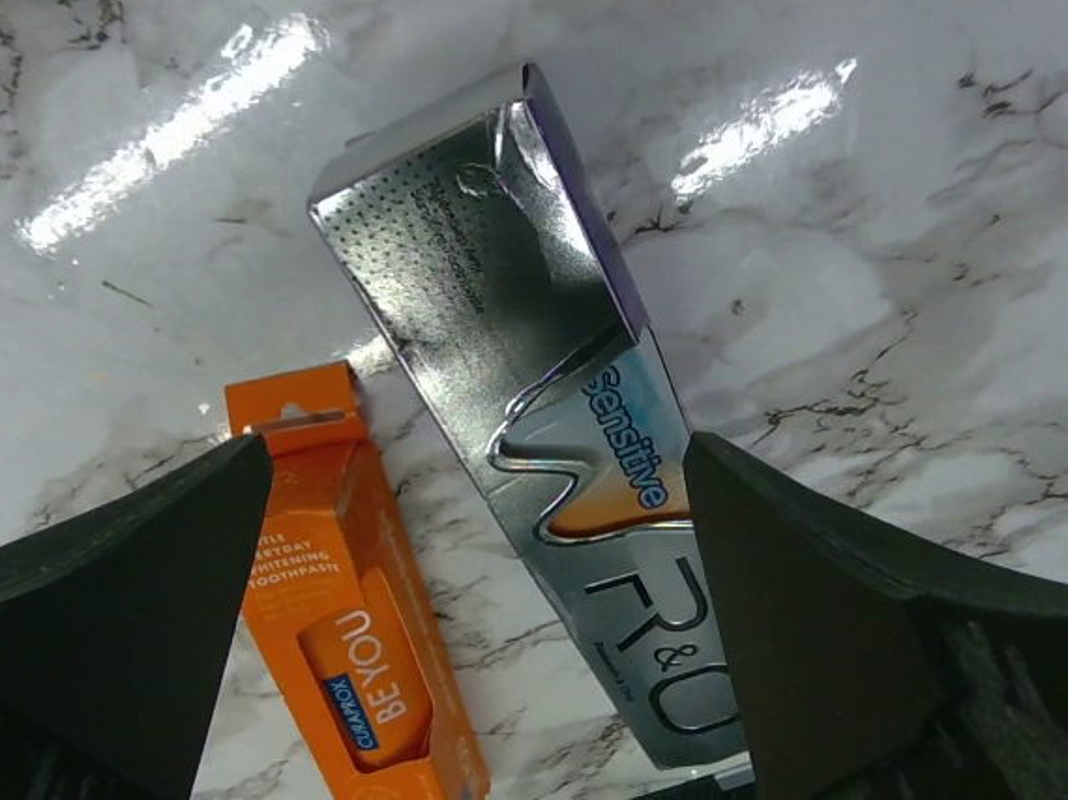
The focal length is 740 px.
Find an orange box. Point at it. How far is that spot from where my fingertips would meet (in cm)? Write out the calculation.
Where the fingertips would meet: at (473, 451), depth ≈ 14.9 cm
Orange box: at (338, 607), depth ≈ 20.0 cm
Ahead = object depth - fingertip depth = 20.0 - 14.9 = 5.1 cm
Right of the fingertips ≈ -3.9 cm
Down from the fingertips ≈ 4.9 cm
Distance = sqrt(ahead^2 + right^2 + down^2) = sqrt(5.1^2 + (-3.9)^2 + 4.9^2) = 8.1 cm
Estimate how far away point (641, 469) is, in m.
0.162
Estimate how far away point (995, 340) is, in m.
0.191
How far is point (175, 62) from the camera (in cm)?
16.5
